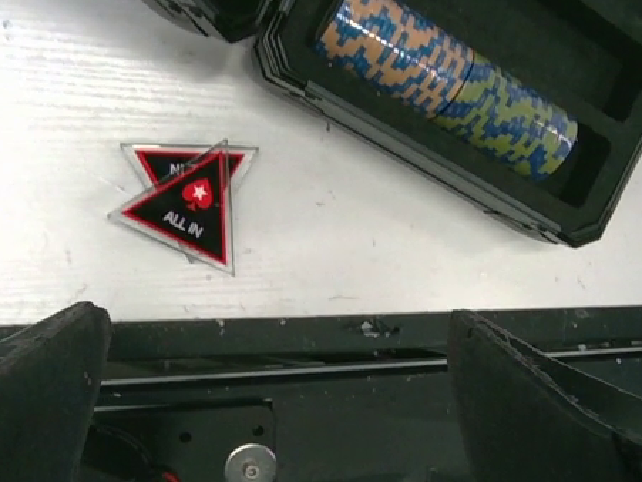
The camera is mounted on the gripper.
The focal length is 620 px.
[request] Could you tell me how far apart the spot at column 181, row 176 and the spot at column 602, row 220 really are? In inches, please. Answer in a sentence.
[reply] A straight line from the spot at column 181, row 176 to the spot at column 602, row 220 would be 8.9 inches long.
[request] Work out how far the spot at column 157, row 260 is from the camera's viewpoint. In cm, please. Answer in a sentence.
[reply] The camera is separated from the spot at column 157, row 260 by 32.4 centimetres.
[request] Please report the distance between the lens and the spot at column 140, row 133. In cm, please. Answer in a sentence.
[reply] From where the picture was taken, the spot at column 140, row 133 is about 31.4 centimetres away.
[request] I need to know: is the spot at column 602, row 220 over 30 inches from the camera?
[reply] no
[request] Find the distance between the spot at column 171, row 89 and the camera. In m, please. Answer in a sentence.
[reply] Looking through the camera, the spot at column 171, row 89 is about 0.316 metres away.
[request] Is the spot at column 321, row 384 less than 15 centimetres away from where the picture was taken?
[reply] no
